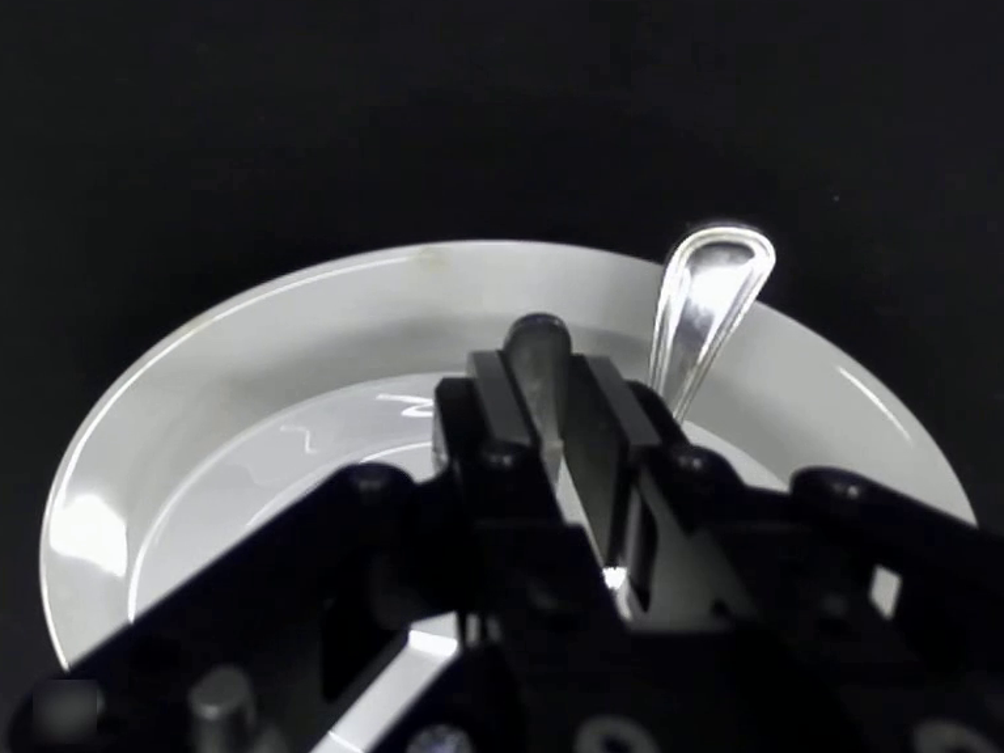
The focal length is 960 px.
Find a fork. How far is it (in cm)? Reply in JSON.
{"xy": [714, 286], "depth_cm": 18.6}
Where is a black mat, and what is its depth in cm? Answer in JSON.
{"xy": [197, 68], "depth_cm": 21.3}
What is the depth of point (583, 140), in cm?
20.9
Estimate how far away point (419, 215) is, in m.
0.222
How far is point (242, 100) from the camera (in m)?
0.215
